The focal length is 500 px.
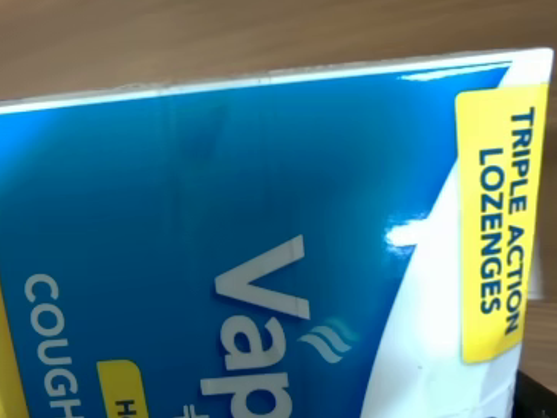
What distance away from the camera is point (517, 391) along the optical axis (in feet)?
0.246

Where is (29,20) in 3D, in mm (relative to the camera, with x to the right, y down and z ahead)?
(-275, -209, 539)

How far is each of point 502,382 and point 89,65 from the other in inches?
19.60

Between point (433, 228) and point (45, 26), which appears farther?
point (45, 26)

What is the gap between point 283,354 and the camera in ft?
0.213

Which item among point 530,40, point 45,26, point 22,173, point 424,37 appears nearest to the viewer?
point 22,173

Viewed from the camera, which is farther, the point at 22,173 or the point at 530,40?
the point at 530,40

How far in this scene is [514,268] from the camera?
65mm

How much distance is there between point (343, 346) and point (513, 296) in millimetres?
24

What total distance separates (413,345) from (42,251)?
4.9 centimetres

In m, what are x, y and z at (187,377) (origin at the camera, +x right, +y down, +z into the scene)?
(-0.012, 0.022, 0.065)

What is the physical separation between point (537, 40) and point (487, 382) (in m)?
0.312

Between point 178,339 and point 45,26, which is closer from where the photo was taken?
point 178,339

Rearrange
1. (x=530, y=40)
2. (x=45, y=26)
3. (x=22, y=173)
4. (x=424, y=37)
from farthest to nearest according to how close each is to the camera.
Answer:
(x=45, y=26) > (x=424, y=37) > (x=530, y=40) > (x=22, y=173)

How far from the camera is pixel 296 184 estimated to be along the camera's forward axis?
0.197ft

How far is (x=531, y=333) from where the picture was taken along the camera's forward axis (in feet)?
0.941

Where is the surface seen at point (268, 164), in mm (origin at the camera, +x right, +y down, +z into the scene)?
(-1, -5, 59)

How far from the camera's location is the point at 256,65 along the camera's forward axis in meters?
0.403

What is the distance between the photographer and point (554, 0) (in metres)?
0.315

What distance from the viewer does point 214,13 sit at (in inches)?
16.94

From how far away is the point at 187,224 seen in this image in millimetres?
61

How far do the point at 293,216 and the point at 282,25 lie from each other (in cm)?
36.9

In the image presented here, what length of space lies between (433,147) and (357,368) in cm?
3.0
